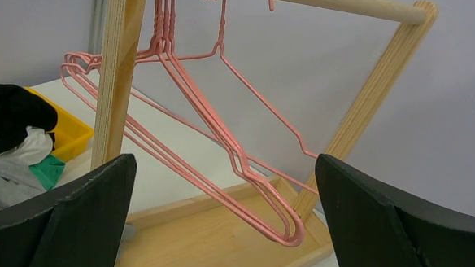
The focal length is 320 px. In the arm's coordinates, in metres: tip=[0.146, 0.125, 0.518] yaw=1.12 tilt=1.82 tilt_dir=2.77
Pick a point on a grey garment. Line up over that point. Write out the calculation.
Grey garment: pixel (14, 184)
Spot straight below the gripper: below the image
Gap right in the image ≈ -0.225 m
Gap up in the image ≈ 0.208 m
Image right, in the arm's axes = (cos(yaw), sin(yaw)) = (cos(1.12), sin(1.12)) = (0.436, 0.900)
Image up, in the arm's axes = (-sin(yaw), cos(yaw)) = (-0.900, 0.436)
Move = gap right × image right + gap up × image up = -0.225 × (0.436, 0.900) + 0.208 × (-0.900, 0.436) = (-0.285, -0.112) m
New position = tip + move = (0.146, 0.125) + (-0.285, -0.112) = (-0.139, 0.013) m
Length of the move = √((-0.285)² + (-0.112)²) = 0.306 m
Already lined up (within 0.02 m)? 0.306 ≥ 0.02, so no
